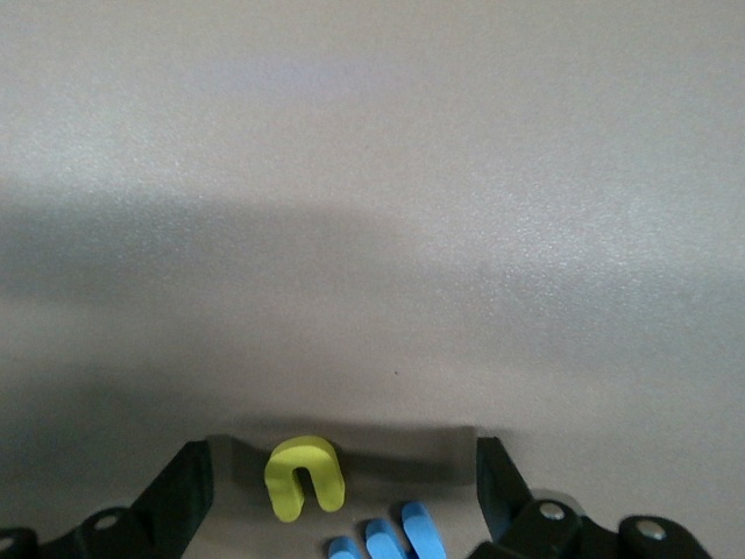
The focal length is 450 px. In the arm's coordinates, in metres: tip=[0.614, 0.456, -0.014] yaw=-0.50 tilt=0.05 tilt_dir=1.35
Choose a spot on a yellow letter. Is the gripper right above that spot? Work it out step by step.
Yellow letter: at (304, 452)
Going straight down, the gripper lands at: (345, 445)
Error right in the picture: about -0.011 m
Error up in the picture: about 0.006 m
Picture right, in the arm's axes = (cos(yaw), sin(yaw)) = (cos(-0.50), sin(-0.50)) = (0.878, -0.479)
Picture up, in the arm's axes = (-sin(yaw), cos(yaw)) = (0.479, 0.878)
Move = error right * picture right + error up * picture up = -0.011 * (0.878, -0.479) + 0.006 * (0.479, 0.878) = (-0.007, 0.011) m
New position = tip + move = (0.614, 0.456) + (-0.007, 0.011) = (0.607, 0.467) m
Distance to move = sqrt((-0.007)^2 + 0.011^2) = 0.013 m
Lined up (within 0.02 m)? 0.013 < 0.02, so yes
